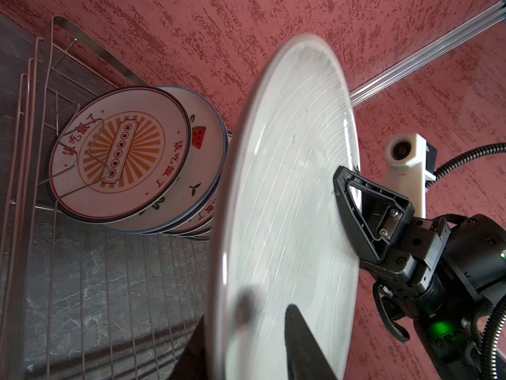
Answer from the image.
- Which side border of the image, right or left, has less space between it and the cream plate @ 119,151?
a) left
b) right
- a)
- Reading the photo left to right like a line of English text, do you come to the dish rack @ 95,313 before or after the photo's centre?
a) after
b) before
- b)
